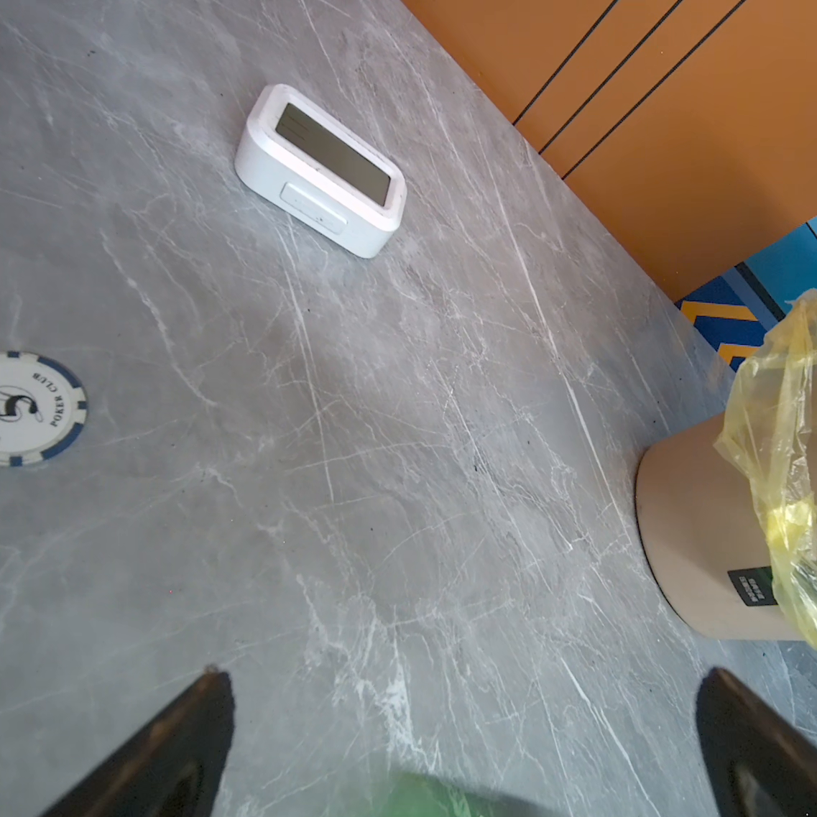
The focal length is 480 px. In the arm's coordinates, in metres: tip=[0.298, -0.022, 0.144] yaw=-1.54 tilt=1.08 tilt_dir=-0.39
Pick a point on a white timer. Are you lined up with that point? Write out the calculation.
White timer: pixel (321, 167)
Going straight down, the gripper lands at: (252, 697)
Offset right in the image ≈ -0.020 m (measured in the arm's xy plane; from this camera angle, the point appears right of the landing spot)
Offset up in the image ≈ 0.233 m
Image right, in the arm's axes = (cos(yaw), sin(yaw)) = (cos(-1.54), sin(-1.54)) = (0.031, -1.000)
Image up, in the arm's axes = (-sin(yaw), cos(yaw)) = (1.000, 0.031)
Move = offset right × image right + offset up × image up = -0.020 × (0.031, -1.000) + 0.233 × (1.000, 0.031) = (0.232, 0.027) m
Target = tip + move = (0.298, -0.022) + (0.232, 0.027) = (0.530, 0.005) m
Length of the move = √(0.232² + 0.027²) = 0.234 m
Lined up (within 0.02 m)? 0.234 ≥ 0.02, so no
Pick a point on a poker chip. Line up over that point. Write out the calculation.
Poker chip: pixel (8, 408)
Going straight down, the gripper lands at: (252, 697)
Offset right in the image ≈ -0.099 m
Offset up in the image ≈ 0.085 m
Image right, in the arm's axes = (cos(yaw), sin(yaw)) = (cos(-1.54), sin(-1.54)) = (0.031, -1.000)
Image up, in the arm's axes = (-sin(yaw), cos(yaw)) = (1.000, 0.031)
Move = offset right × image right + offset up × image up = -0.099 × (0.031, -1.000) + 0.085 × (1.000, 0.031) = (0.082, 0.102) m
Target = tip + move = (0.298, -0.022) + (0.082, 0.102) = (0.380, 0.080) m
Length of the move = √(0.082² + 0.102²) = 0.131 m
Lined up to begin with (within 0.02 m)? 0.131 ≥ 0.02, so no
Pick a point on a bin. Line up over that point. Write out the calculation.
Bin: pixel (727, 537)
Going straight down, the gripper lands at: (252, 697)
Offset right in the image ≈ 0.263 m
Offset up in the image ≈ 0.082 m
Image right, in the arm's axes = (cos(yaw), sin(yaw)) = (cos(-1.54), sin(-1.54)) = (0.031, -1.000)
Image up, in the arm's axes = (-sin(yaw), cos(yaw)) = (1.000, 0.031)
Move = offset right × image right + offset up × image up = 0.263 × (0.031, -1.000) + 0.082 × (1.000, 0.031) = (0.090, -0.260) m
Target = tip + move = (0.298, -0.022) + (0.090, -0.260) = (0.388, -0.282) m
Length of the move = √(0.090² + (-0.260)²) = 0.275 m
Lined up to begin with (within 0.02 m)? 0.275 ≥ 0.02, so no
